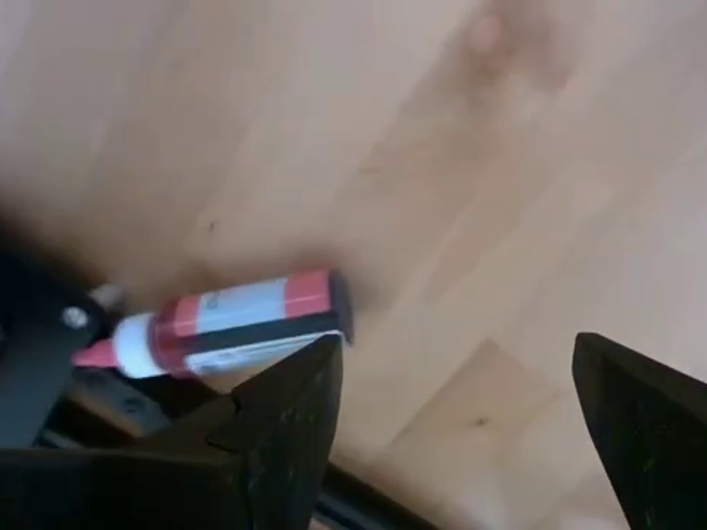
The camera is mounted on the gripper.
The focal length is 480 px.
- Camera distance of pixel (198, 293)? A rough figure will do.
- Around 23cm
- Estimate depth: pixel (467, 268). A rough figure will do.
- Around 21cm
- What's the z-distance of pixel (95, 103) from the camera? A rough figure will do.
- Around 21cm
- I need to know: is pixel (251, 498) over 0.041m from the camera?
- Yes
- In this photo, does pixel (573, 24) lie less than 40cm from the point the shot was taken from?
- Yes
